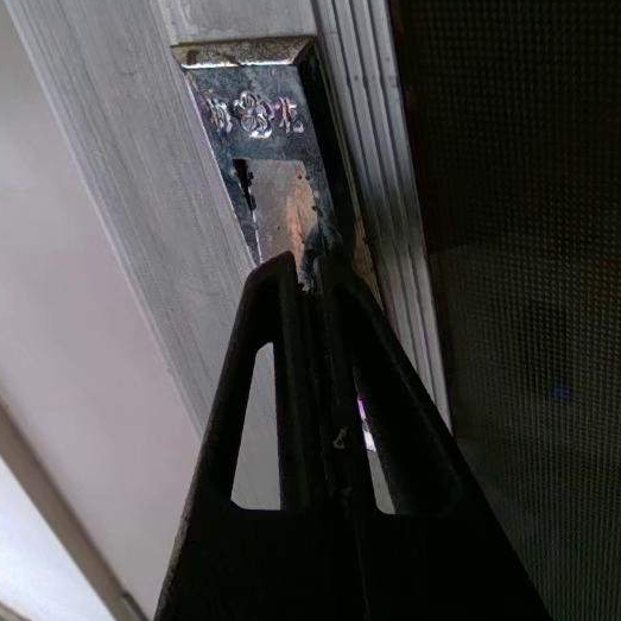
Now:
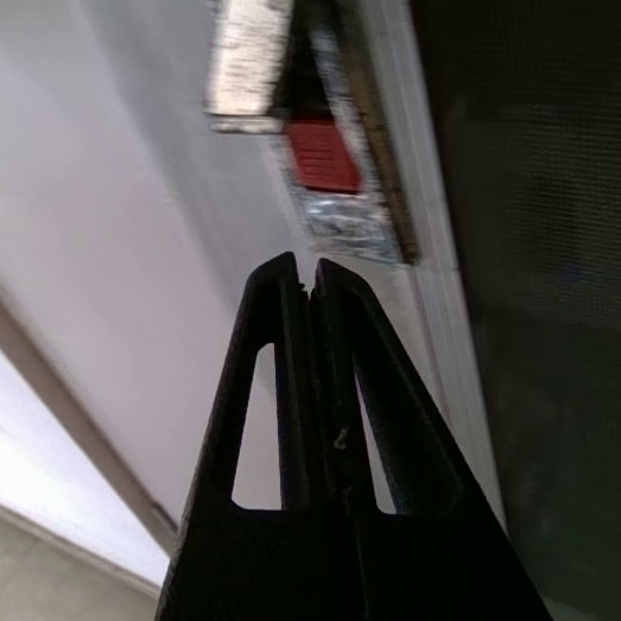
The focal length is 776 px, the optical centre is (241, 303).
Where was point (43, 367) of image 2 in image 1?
[21, 447]
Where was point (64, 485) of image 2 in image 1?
[33, 567]
